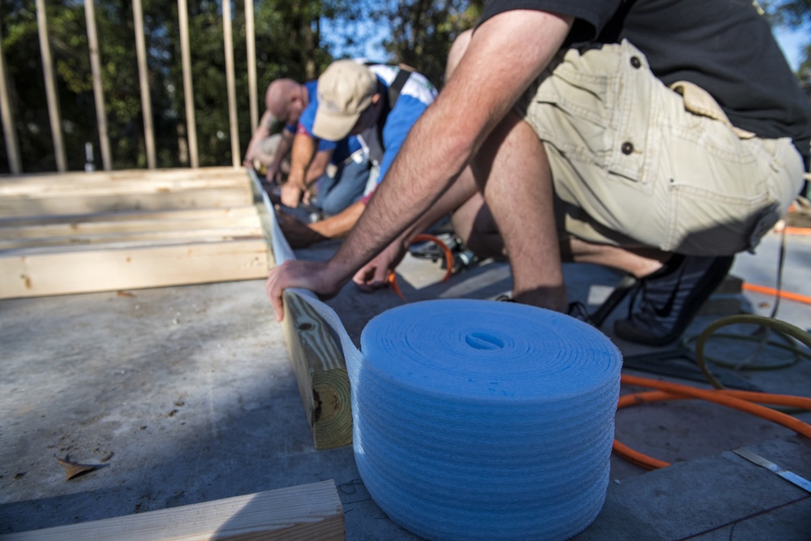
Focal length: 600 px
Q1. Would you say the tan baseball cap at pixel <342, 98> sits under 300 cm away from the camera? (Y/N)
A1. Y.

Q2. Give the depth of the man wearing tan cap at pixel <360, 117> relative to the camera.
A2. Approximately 166.7 cm.

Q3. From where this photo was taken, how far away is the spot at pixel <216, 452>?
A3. Approximately 71.3 cm.

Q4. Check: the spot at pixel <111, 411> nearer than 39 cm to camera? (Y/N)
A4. N.

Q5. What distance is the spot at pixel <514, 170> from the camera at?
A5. Approximately 94.4 cm.

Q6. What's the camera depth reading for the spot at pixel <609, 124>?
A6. Approximately 93.7 cm.

